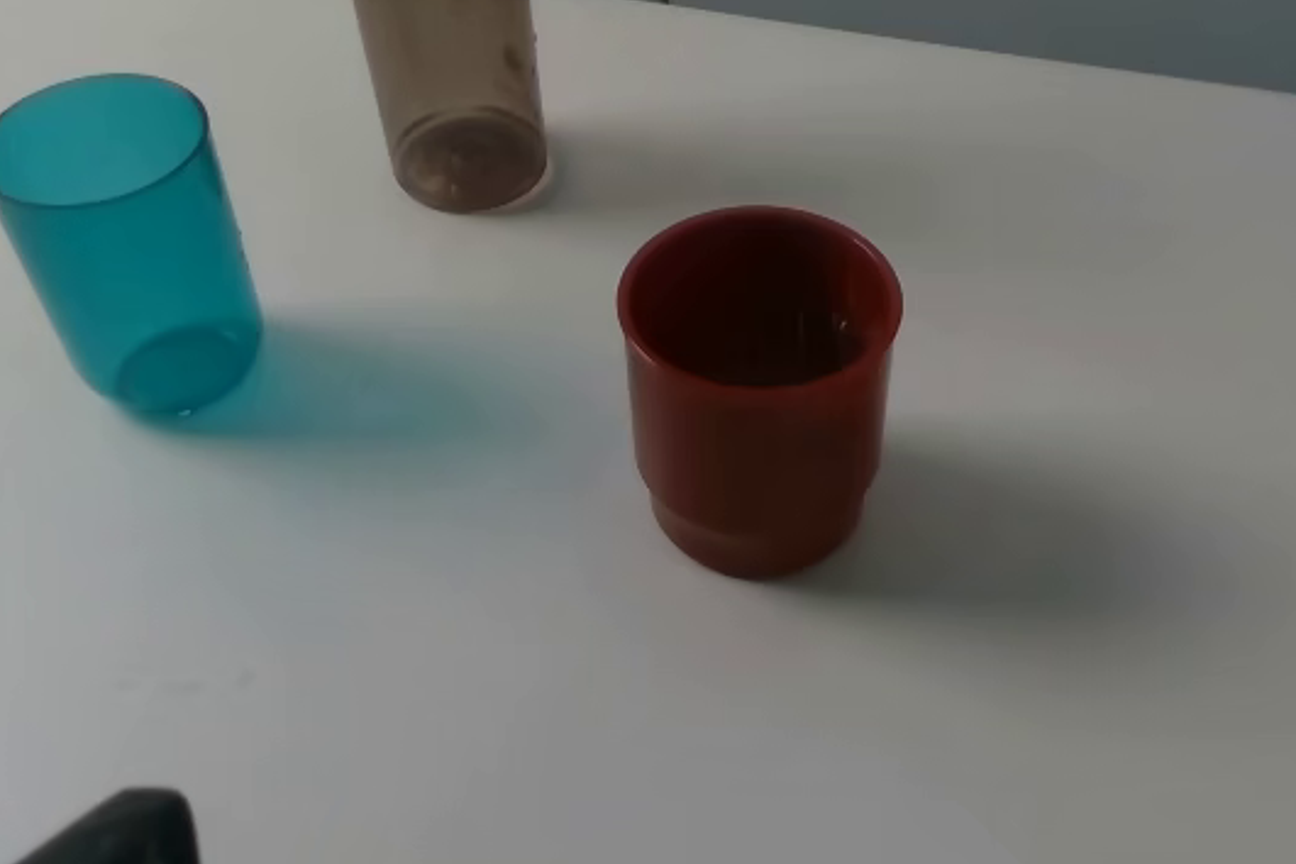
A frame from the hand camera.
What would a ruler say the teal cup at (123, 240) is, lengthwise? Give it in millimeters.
111 mm
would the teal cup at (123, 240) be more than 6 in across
no
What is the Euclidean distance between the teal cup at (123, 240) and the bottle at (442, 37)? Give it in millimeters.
141 mm
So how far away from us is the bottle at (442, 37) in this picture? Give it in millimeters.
533 mm
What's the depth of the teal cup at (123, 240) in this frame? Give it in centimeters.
45.5 cm
